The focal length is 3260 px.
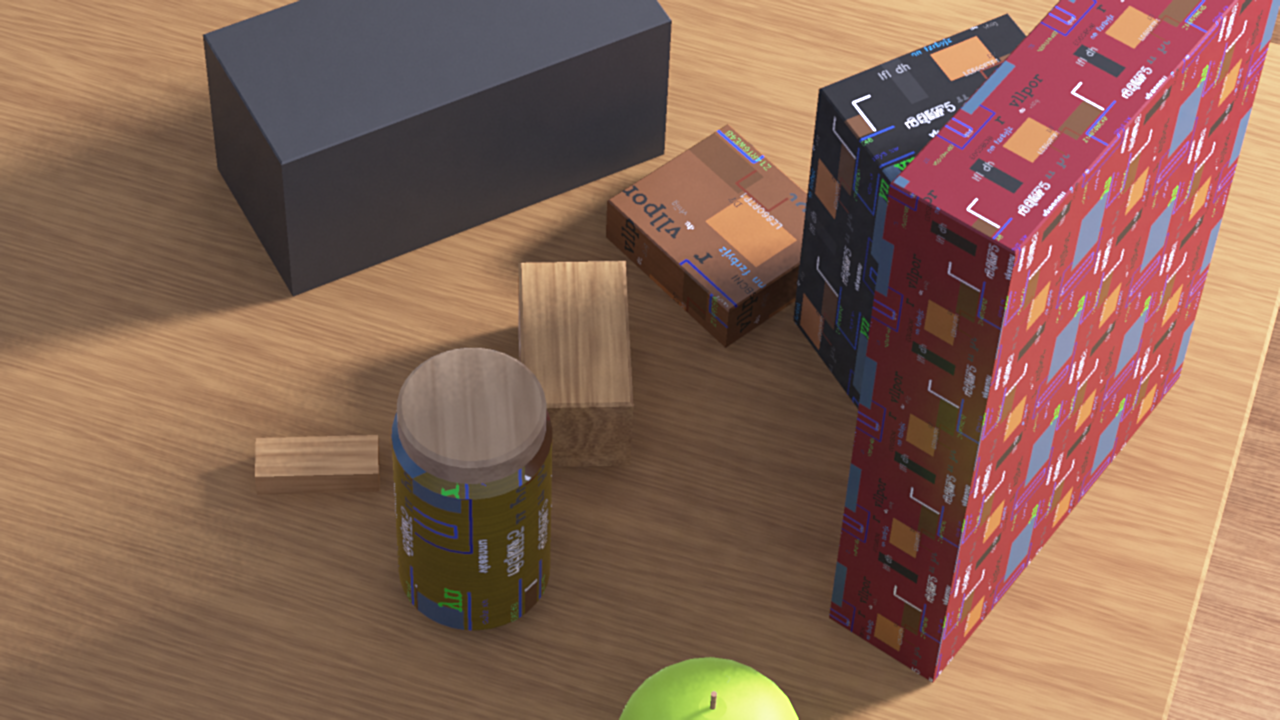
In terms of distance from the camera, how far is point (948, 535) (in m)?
1.299

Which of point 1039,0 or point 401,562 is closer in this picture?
point 401,562

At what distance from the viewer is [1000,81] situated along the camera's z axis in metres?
1.202

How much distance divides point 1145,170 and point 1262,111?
0.362 metres

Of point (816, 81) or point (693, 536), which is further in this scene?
point (816, 81)

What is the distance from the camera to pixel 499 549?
4.395ft

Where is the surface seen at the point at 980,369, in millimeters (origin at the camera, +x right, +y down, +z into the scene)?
(127, 4, 1212)

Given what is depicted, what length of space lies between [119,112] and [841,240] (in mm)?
376

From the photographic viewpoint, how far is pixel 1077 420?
136.0 centimetres

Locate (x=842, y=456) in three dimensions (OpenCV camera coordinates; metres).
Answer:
(0.090, 0.043, 1.453)

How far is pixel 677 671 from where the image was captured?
1.306 metres

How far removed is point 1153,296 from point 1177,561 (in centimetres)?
13.3

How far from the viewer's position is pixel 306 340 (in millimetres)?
1483

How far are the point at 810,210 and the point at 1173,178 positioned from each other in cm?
19.7

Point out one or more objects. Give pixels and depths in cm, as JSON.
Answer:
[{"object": "box", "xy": [1035, 302], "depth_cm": 120.8}, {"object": "block", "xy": [580, 357], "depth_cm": 142.3}]

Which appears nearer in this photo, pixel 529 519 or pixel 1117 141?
pixel 1117 141

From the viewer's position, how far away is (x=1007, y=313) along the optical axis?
1183mm

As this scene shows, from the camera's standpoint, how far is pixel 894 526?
1320 millimetres
